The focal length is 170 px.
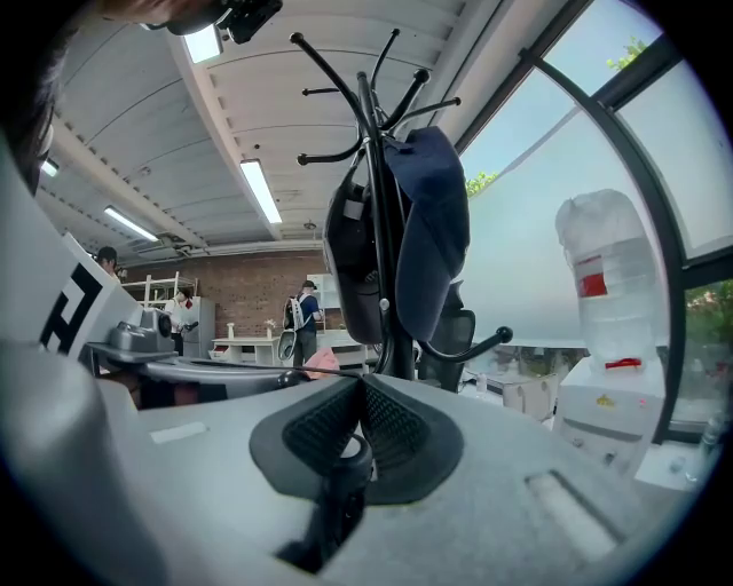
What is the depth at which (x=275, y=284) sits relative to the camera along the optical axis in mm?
3253

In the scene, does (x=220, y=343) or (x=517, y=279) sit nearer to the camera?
(x=517, y=279)

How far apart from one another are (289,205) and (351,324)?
2.955 metres

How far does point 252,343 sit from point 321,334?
1.207 metres

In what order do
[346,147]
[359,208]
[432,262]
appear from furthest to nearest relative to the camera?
[346,147] > [359,208] > [432,262]

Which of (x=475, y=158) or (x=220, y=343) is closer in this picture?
(x=475, y=158)

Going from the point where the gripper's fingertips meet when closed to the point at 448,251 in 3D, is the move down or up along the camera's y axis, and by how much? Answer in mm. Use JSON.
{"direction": "up", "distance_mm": 89}

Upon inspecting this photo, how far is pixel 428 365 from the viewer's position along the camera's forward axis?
1037 mm

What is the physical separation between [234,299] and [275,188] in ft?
7.736

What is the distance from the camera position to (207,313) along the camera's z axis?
262.1 cm

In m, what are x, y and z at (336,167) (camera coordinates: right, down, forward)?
(-0.341, -1.517, 1.870)

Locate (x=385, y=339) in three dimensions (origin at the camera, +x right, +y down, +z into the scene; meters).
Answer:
(0.022, 0.051, 0.172)

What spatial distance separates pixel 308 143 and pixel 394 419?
2.210m

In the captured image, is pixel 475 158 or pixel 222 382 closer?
pixel 222 382

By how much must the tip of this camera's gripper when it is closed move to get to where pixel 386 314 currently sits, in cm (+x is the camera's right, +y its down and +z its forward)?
(3.0, -2.8, 6.7)

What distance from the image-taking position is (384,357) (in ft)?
0.539

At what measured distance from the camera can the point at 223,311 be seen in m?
2.955

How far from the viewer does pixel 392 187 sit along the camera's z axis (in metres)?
0.192

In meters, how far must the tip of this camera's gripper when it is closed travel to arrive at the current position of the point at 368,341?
0.100

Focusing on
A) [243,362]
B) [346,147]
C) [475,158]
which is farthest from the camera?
[243,362]

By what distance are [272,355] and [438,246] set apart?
317.4 centimetres

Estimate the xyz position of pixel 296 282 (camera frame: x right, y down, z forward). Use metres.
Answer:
(-1.361, -0.153, 3.339)

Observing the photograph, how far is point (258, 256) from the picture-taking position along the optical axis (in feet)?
10.678

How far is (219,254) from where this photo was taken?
2.959 m

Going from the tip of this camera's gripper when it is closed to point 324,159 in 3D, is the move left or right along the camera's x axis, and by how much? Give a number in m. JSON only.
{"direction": "left", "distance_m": 0.059}

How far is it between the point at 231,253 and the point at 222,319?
54.19 inches

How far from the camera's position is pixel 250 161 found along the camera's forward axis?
123.4 centimetres
